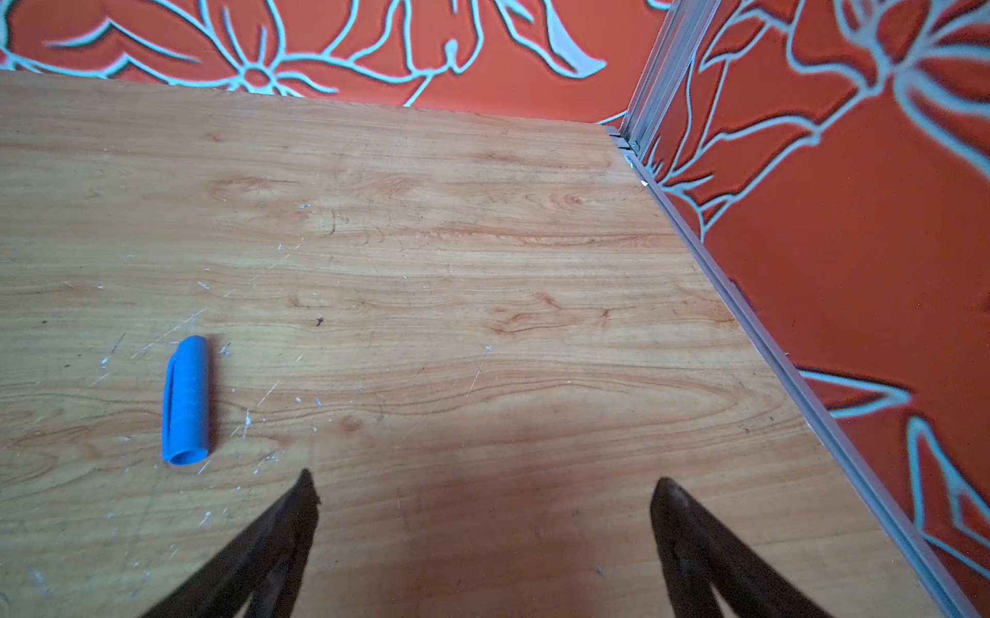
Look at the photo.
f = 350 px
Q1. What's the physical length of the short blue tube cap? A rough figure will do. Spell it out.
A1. Fifty-six millimetres.

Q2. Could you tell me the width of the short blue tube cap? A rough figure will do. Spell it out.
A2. Nineteen millimetres.

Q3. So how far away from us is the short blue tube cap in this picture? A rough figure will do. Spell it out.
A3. One hundred sixty millimetres.

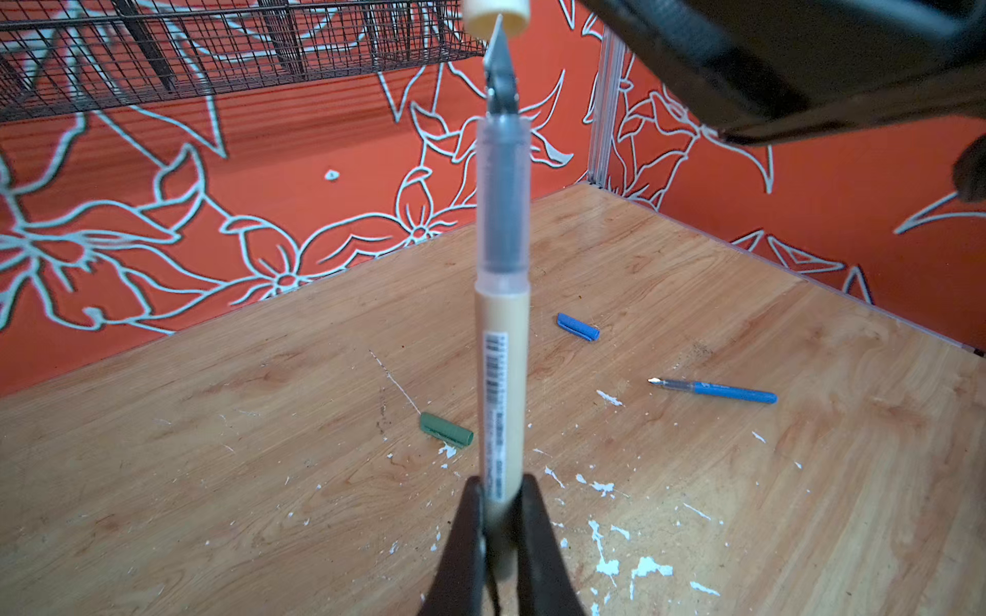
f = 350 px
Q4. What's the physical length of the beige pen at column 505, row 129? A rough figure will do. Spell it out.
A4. One hundred thirteen millimetres.

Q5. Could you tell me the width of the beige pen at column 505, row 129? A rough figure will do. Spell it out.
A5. Eleven millimetres.

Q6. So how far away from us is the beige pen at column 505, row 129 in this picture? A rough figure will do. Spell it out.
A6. Sixty-three millimetres.

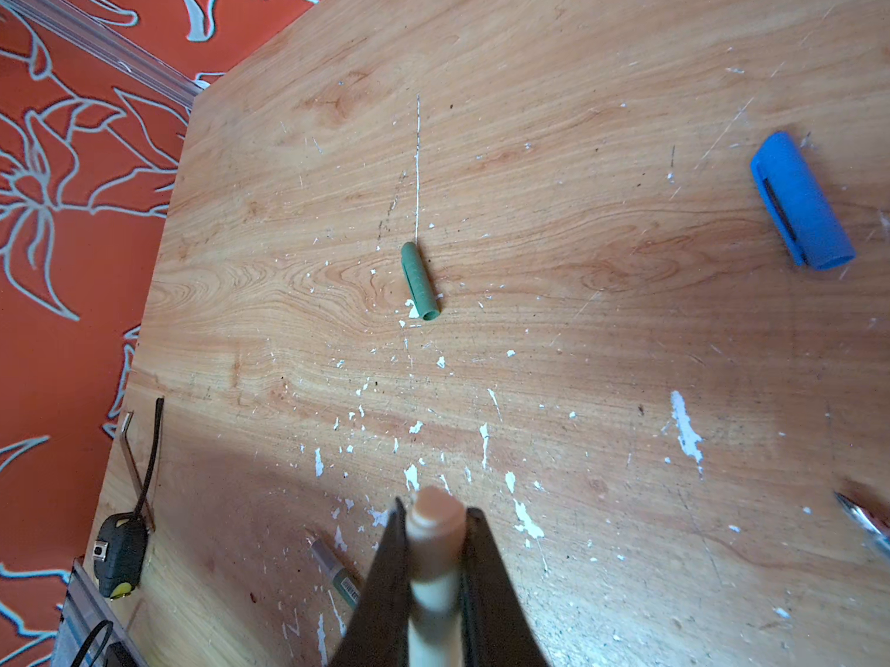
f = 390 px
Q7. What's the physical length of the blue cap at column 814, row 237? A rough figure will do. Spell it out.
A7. Fifty-seven millimetres.

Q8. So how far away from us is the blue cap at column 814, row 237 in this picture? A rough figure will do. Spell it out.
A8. One hundred fifty-five millimetres.

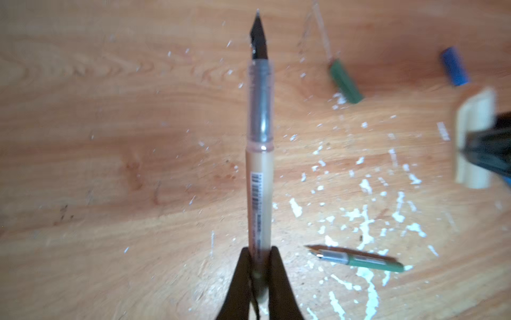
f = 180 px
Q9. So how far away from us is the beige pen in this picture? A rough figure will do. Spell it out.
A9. Sixty-eight millimetres.

